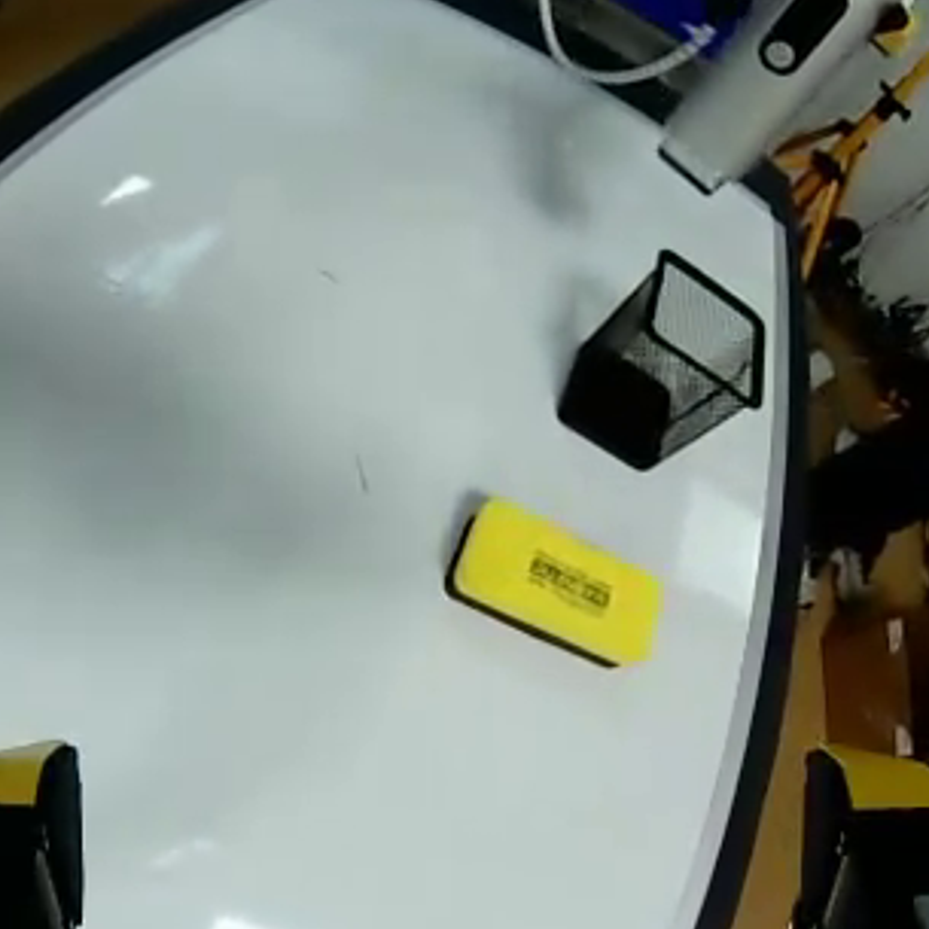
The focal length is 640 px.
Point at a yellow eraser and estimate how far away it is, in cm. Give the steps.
Pixel: (531, 574)
Endpoints: (537, 635), (578, 544)
Apparent size = √((578 - 537)² + (635 - 544)²) = 100 px
Actual size ≈ 5.0 cm
Distance from the camera = focal length · actual size / apparent size = 640 · 5.0 / 100 = 32.0 cm
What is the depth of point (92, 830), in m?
0.21
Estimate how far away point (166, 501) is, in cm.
28.0
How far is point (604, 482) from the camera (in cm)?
37.3
